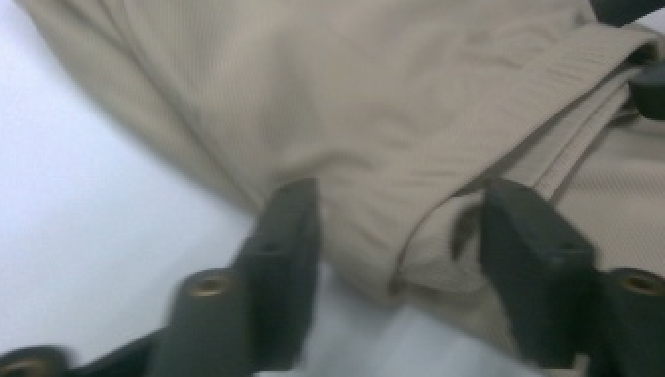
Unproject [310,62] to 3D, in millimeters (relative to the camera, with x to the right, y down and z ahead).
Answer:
(-7, -42, 143)

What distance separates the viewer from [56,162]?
6.02 inches

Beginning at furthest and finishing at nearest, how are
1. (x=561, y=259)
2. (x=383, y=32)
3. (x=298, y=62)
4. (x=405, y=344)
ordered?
(x=383, y=32) > (x=298, y=62) > (x=405, y=344) > (x=561, y=259)

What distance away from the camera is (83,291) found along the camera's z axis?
12.8cm

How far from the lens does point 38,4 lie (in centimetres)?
18.1

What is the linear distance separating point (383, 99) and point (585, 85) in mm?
59

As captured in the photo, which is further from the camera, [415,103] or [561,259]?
[415,103]

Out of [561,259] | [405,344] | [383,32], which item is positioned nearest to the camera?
[561,259]

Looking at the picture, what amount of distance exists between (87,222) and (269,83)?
2.85 inches

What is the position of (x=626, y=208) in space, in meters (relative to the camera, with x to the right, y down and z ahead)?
(0.086, 0.006, 0.119)

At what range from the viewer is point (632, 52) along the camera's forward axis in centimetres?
12.9

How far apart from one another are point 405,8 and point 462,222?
0.112m

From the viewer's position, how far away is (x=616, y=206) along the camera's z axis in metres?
0.119

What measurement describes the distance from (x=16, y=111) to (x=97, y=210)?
2.40 inches

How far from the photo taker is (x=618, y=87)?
0.125 m

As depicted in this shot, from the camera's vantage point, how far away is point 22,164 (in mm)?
153

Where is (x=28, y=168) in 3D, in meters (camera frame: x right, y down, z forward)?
(-0.103, -0.007, 0.152)

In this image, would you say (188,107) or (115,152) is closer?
(188,107)

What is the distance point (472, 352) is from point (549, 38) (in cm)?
13.0

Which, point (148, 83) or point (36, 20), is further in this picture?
point (36, 20)

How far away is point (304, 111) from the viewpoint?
0.422ft

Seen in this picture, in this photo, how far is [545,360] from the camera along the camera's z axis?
0.225 ft

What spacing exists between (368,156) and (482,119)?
0.118 feet
